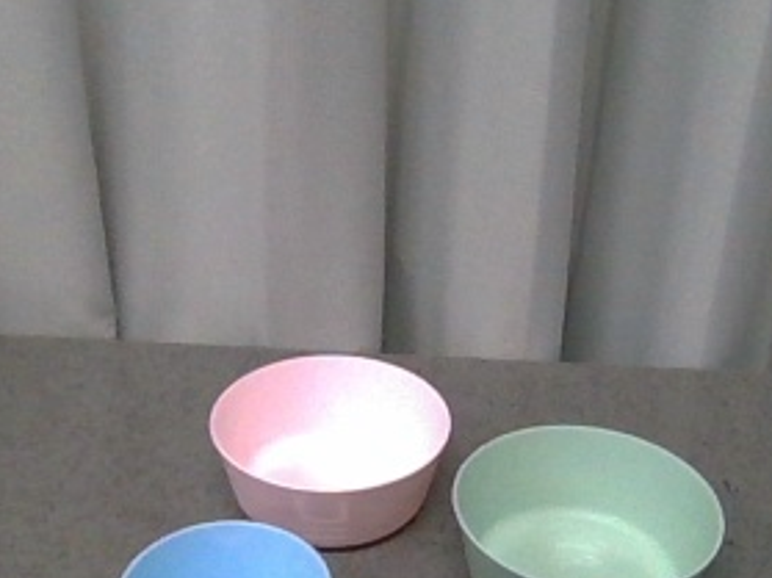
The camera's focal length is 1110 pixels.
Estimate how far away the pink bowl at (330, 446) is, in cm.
58.2
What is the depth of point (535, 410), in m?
0.64
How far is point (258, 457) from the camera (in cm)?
58.3
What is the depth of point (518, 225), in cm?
65.1
